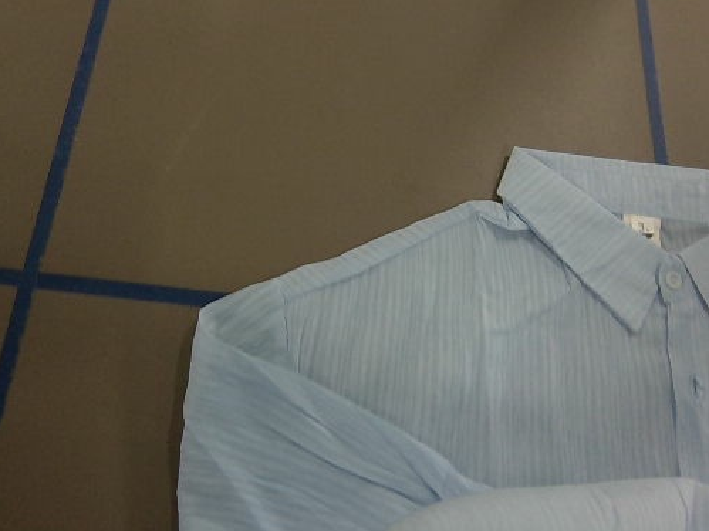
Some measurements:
Estimate the real-world distance between the spot at pixel [280, 68] and the spot at pixel [125, 134]. Round it.
The distance is about 0.11 meters.
Now determine: the spot at pixel [54, 460] or the spot at pixel [327, 71], which is farther from the camera?
It would be the spot at pixel [327, 71].
Range to the spot at pixel [280, 68]? Round it.
0.44 meters, roughly.
What depth does the camera see the spot at pixel [57, 195] at? Round it.
Around 0.40 meters.
depth of the spot at pixel [635, 189]
Round it.
The camera is 0.45 meters from the spot at pixel [635, 189].
